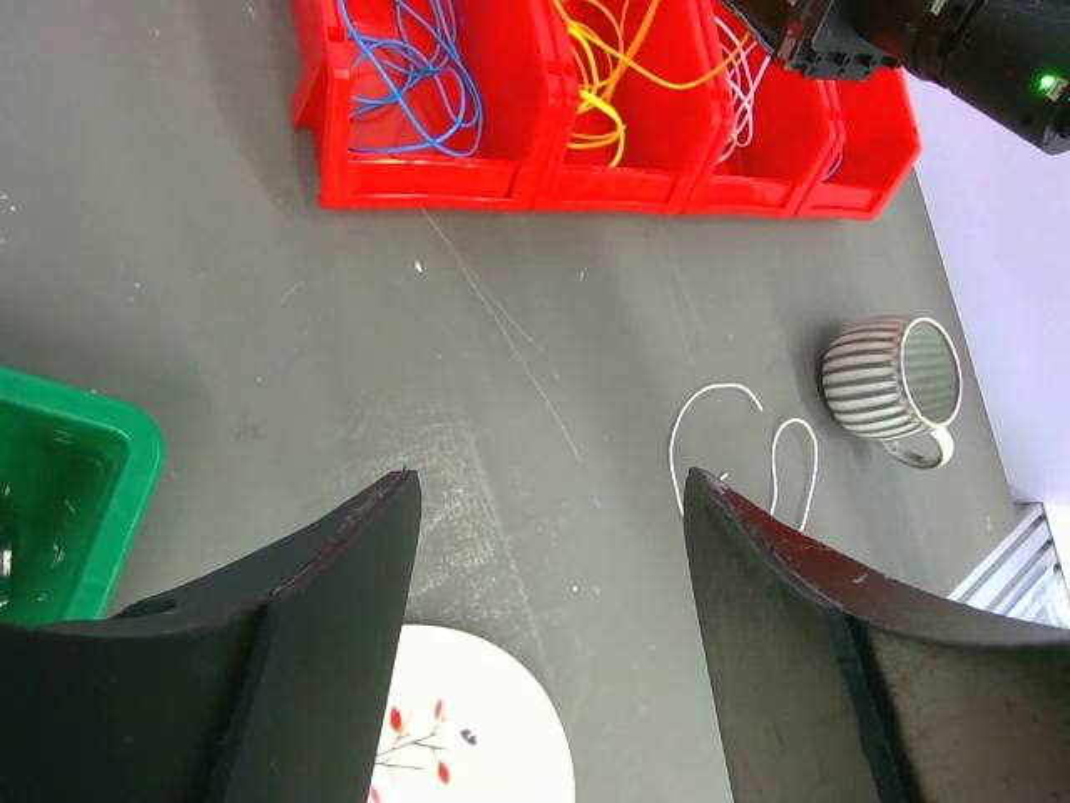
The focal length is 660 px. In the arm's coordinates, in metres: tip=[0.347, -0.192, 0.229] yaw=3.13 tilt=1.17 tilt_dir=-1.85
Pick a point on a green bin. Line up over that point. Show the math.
Green bin: pixel (79, 452)
Spot straight below the gripper: (329, 518)
Offset right in the picture ≈ -0.104 m
Offset up in the picture ≈ 0.022 m
Picture right, in the arm's axes = (cos(yaw), sin(yaw)) = (cos(3.13), sin(3.13)) = (-1.000, 0.012)
Picture up, in the arm's axes = (-sin(yaw), cos(yaw)) = (-0.012, -1.000)
Move = offset right * picture right + offset up * picture up = -0.104 * (-1.000, 0.012) + 0.022 * (-0.012, -1.000) = (0.104, -0.023) m
Target = tip + move = (0.347, -0.192) + (0.104, -0.023) = (0.451, -0.215) m
Distance to move = sqrt(0.104^2 + (-0.023)^2) = 0.107 m
Lined up already (within 0.02 m)? 0.107 >= 0.02, so no
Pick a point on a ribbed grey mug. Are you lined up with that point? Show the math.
Ribbed grey mug: pixel (893, 368)
Spot straight below the gripper: (329, 518)
Offset right in the picture ≈ 0.386 m
Offset up in the picture ≈ 0.117 m
Picture right, in the arm's axes = (cos(yaw), sin(yaw)) = (cos(3.13), sin(3.13)) = (-1.000, 0.012)
Picture up, in the arm's axes = (-sin(yaw), cos(yaw)) = (-0.012, -1.000)
Move = offset right * picture right + offset up * picture up = 0.386 * (-1.000, 0.012) + 0.117 * (-0.012, -1.000) = (-0.387, -0.112) m
Target = tip + move = (0.347, -0.192) + (-0.387, -0.112) = (-0.040, -0.304) m
Distance to move = sqrt((-0.387)^2 + (-0.112)^2) = 0.403 m
Lined up (within 0.02 m)? 0.403 >= 0.02, so no
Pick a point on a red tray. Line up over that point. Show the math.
Red tray: pixel (504, 40)
Spot straight below the gripper: (329, 518)
Offset right in the picture ≈ 0.060 m
Offset up in the picture ≈ 0.260 m
Picture right, in the arm's axes = (cos(yaw), sin(yaw)) = (cos(3.13), sin(3.13)) = (-1.000, 0.012)
Picture up, in the arm's axes = (-sin(yaw), cos(yaw)) = (-0.012, -1.000)
Move = offset right * picture right + offset up * picture up = 0.060 * (-1.000, 0.012) + 0.260 * (-0.012, -1.000) = (-0.063, -0.259) m
Target = tip + move = (0.347, -0.192) + (-0.063, -0.259) = (0.284, -0.451) m
Distance to move = sqrt((-0.063)^2 + (-0.259)^2) = 0.267 m
Lined up already (within 0.02 m)? 0.267 >= 0.02, so no
